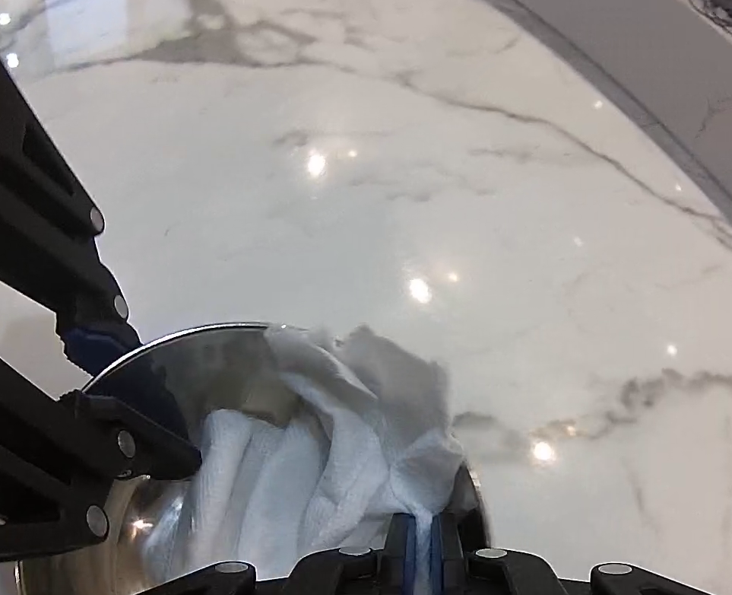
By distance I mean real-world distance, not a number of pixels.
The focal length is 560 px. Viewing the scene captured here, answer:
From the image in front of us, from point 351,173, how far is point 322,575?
262 millimetres

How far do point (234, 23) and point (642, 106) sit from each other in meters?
1.244

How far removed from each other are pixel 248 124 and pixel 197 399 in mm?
215

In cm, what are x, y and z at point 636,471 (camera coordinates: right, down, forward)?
(13.2, 8.2, 24.7)

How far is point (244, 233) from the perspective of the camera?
0.281m

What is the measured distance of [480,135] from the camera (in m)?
0.368

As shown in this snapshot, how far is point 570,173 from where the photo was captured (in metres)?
0.367

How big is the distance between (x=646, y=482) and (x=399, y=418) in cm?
17.9

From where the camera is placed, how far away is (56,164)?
0.472ft

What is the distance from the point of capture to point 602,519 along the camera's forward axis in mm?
230

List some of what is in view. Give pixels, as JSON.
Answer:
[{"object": "white cloth", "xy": [308, 472]}]

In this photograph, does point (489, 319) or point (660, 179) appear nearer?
point (489, 319)

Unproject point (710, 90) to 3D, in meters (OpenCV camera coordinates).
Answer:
(0.790, -0.529, 1.118)

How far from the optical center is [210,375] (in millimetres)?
160

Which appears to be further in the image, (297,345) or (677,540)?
(677,540)

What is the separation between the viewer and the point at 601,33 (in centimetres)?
130.2

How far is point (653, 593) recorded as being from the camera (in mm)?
72

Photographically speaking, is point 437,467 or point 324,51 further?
point 324,51
